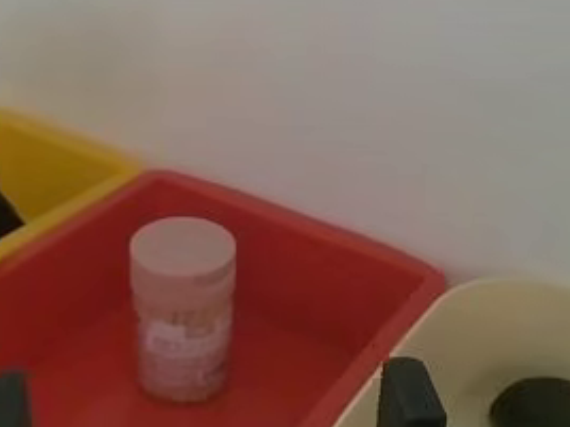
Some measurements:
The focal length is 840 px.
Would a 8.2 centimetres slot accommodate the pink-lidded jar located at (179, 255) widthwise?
Yes.
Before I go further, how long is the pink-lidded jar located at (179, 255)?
It measures roughly 8.8 centimetres.
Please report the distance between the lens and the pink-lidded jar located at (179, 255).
Looks like 37.9 centimetres.
